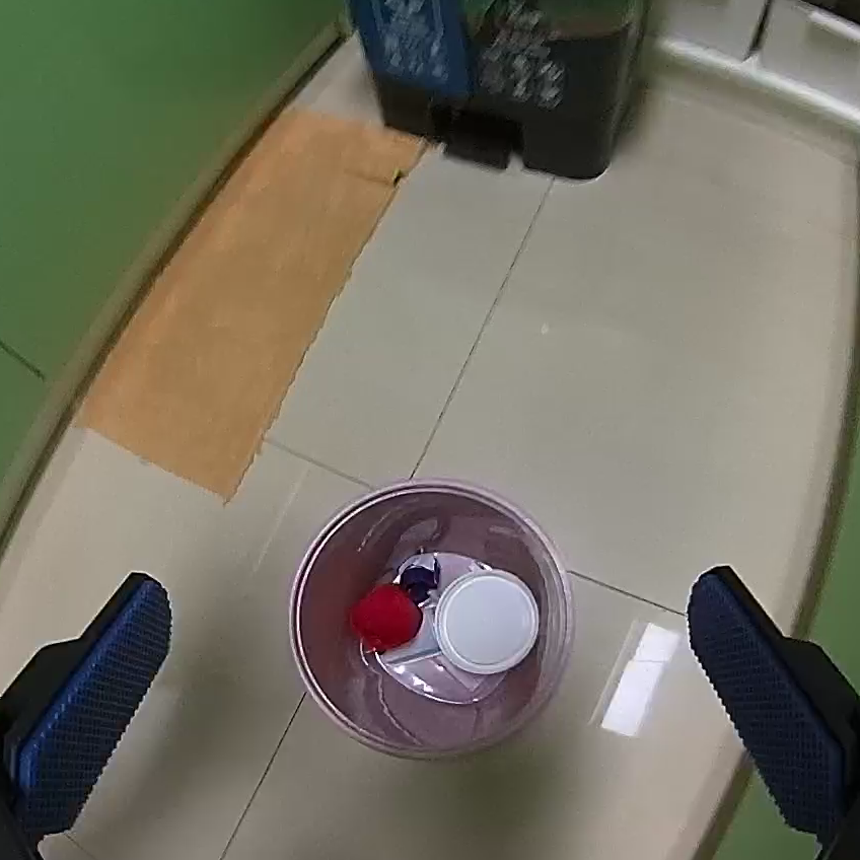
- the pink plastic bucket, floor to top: 190 mm
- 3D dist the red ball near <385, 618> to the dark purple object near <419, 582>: 51 mm
